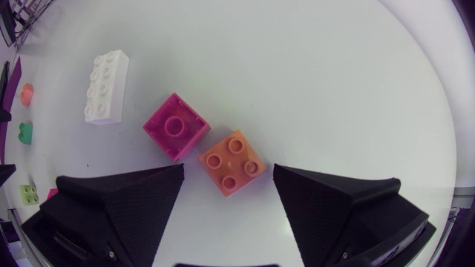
**The long white brick @ (106,87) remains still. In the picture, must the orange square brick @ (231,161) travel down or up to get to it?**
up

**Which way along the image's horizontal axis does the orange square brick @ (231,161) need to go to meet the long white brick @ (106,87)? Reply with left or right.**
left

**Is the orange square brick @ (231,161) narrow enough to go between the gripper's fingers at their full opening of 0.06 m? Return a boolean.**
true

